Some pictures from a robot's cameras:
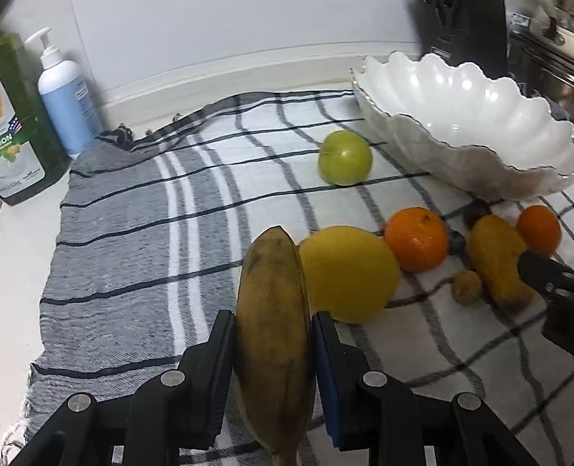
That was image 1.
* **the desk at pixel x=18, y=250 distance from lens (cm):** 25.0
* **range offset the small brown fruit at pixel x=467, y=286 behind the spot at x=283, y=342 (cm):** 8.3
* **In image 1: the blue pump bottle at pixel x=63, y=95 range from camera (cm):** 28.1
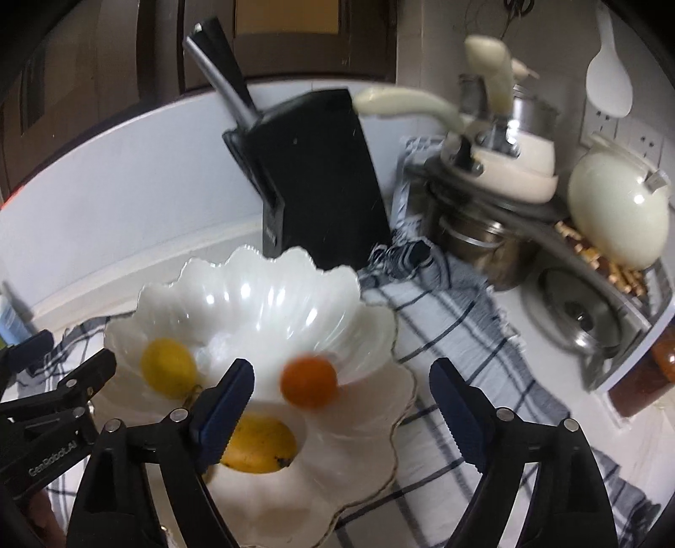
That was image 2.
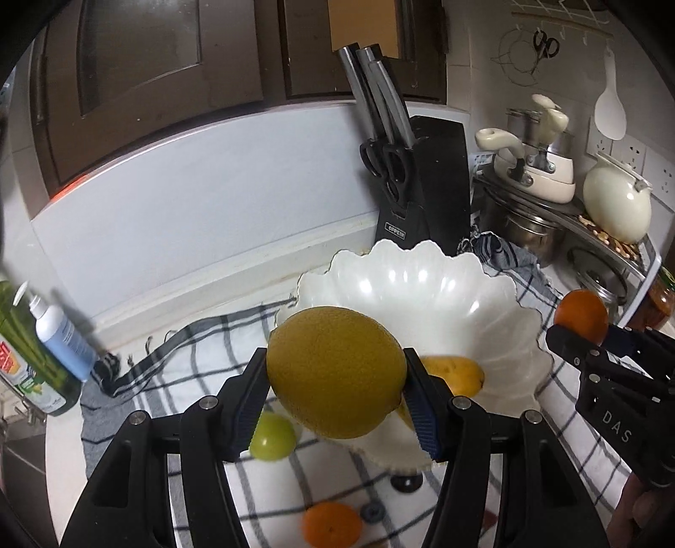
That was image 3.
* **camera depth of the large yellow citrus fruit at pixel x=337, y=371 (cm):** 8.4
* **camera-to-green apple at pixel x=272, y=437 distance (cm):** 18.8
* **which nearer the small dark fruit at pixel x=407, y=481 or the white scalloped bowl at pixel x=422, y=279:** small dark fruit
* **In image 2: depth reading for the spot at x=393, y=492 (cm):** 15.6
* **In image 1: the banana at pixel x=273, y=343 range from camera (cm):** 10.2
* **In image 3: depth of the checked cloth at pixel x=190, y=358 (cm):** 29.5
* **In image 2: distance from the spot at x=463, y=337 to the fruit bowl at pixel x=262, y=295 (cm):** 22.6
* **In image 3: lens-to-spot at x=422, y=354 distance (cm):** 28.5
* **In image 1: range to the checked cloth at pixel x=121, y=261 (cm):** 23.2
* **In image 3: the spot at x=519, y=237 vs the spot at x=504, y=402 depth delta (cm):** 17.2
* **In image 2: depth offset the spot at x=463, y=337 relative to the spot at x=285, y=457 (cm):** 11.5
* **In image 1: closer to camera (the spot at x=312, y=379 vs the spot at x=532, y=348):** spot at x=312, y=379
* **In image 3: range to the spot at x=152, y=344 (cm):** 31.5
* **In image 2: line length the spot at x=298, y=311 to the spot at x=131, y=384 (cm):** 19.5
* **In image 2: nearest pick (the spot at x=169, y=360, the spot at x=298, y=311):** spot at x=169, y=360
